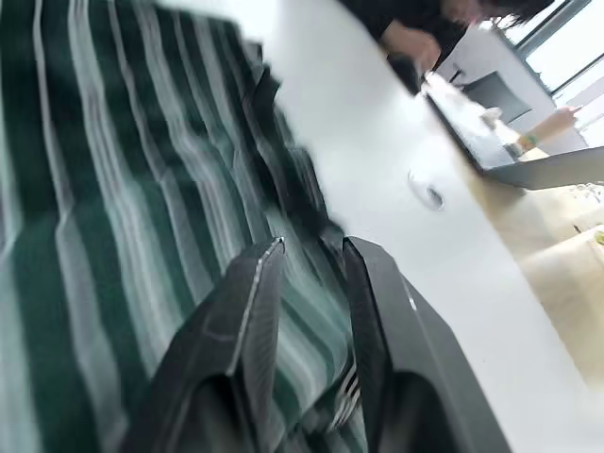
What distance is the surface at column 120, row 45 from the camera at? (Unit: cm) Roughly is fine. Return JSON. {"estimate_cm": 18}
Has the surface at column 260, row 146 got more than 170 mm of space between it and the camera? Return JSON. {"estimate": true}
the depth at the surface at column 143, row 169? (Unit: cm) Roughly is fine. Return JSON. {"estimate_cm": 15}
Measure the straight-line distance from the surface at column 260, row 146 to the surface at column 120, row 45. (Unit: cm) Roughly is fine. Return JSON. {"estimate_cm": 10}
